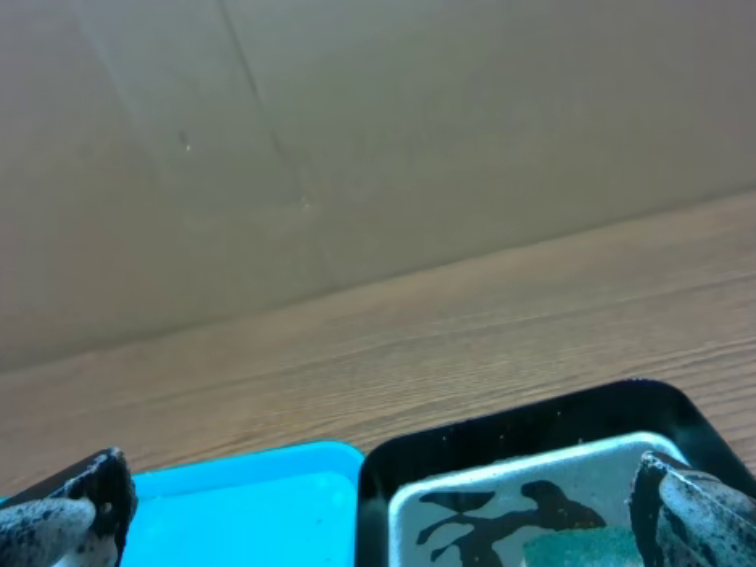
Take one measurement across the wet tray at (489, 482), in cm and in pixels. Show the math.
Real span ≈ 19.5 cm
Opposite edges: (357, 533), (723, 441)
Span in the image = √((723 - 357)² + (533 - 441)²) = 377 px
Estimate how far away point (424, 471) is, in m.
0.327
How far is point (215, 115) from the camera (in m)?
0.575
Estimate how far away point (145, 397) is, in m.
0.575
